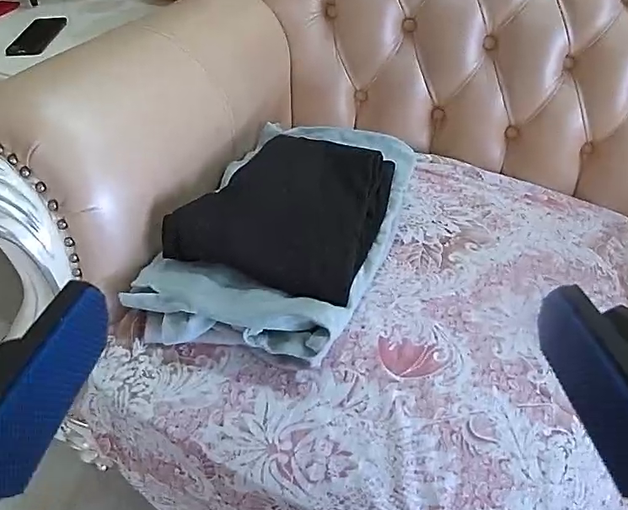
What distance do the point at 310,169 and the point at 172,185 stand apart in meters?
0.159

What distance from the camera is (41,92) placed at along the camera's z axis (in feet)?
1.387

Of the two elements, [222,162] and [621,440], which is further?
[222,162]

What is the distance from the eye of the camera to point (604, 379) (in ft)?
0.282

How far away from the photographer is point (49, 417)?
0.090 m

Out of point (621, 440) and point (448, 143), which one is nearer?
point (621, 440)

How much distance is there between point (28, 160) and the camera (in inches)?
16.71

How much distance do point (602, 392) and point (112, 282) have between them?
0.469m

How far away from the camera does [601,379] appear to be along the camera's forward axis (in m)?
0.088

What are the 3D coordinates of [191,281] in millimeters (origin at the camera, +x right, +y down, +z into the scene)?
(-107, 26, 449)

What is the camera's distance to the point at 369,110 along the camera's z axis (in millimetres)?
827

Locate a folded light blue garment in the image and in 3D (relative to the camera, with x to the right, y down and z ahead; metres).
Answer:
[233, 318], at (-0.065, 0.052, 0.415)

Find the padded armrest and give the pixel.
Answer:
[140,110]

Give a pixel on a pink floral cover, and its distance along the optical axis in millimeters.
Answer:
[443,397], 407 millimeters

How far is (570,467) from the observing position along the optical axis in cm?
35.6

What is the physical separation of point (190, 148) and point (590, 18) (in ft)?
1.953

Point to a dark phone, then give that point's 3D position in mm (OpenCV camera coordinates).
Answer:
(37, 34), at (-588, -433, 904)

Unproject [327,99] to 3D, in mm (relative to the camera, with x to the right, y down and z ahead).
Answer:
(22, -256, 830)

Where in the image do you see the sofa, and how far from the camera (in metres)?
(570,18), 0.641 metres

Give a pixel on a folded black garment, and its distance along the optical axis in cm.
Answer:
[281, 216], 51.0 cm

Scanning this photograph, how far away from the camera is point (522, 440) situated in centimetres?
37.7

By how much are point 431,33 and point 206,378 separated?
60.0 cm

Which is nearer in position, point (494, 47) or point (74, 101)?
point (74, 101)
